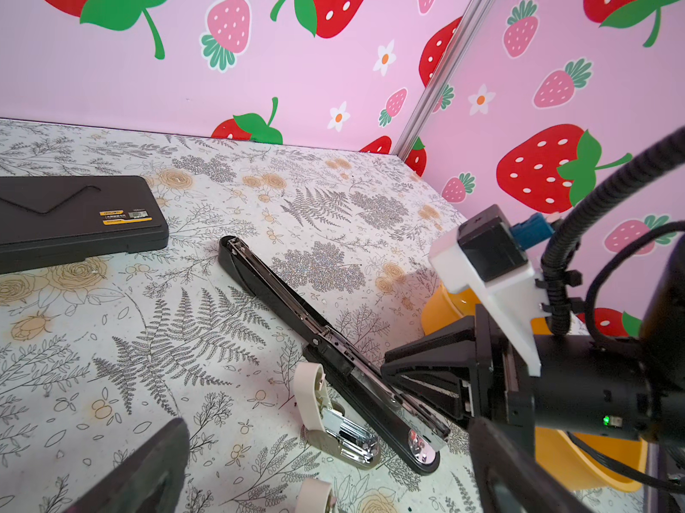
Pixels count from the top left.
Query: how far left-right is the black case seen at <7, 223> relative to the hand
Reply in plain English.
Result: Close to 0.255 m to the left.
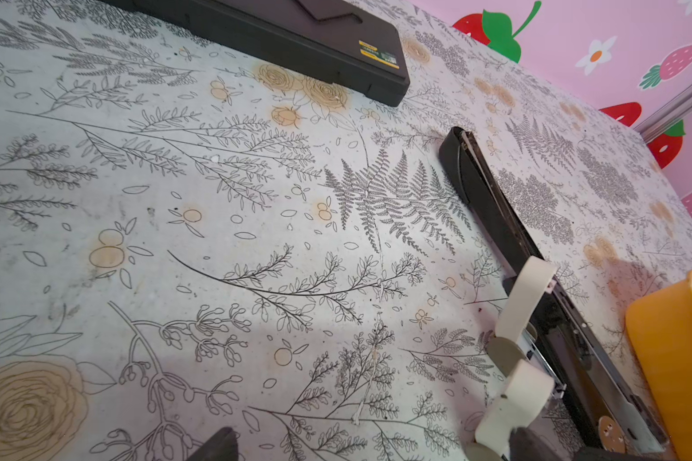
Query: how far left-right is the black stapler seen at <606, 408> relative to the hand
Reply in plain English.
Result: Close to 0.175 m to the right.
